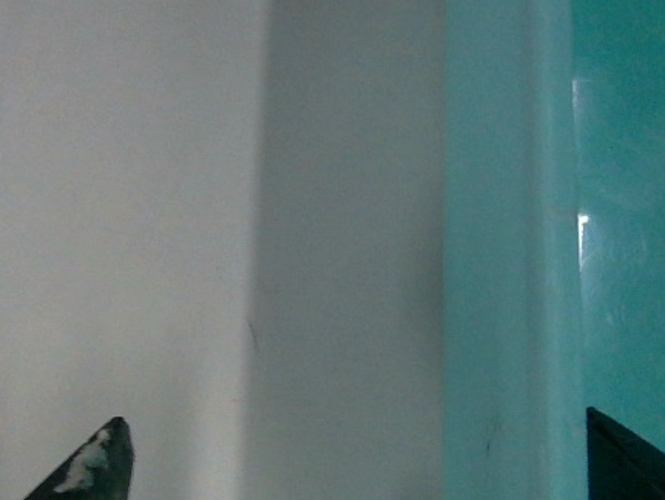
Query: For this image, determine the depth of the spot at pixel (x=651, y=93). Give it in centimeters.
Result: 17.3 cm
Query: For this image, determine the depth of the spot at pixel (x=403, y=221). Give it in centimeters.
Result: 16.4 cm
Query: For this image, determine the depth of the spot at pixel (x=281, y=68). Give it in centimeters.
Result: 17.2 cm
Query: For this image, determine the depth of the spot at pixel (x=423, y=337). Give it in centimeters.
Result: 15.6 cm
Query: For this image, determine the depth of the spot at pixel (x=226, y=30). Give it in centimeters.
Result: 17.5 cm
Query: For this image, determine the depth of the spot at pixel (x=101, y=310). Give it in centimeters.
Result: 15.2 cm
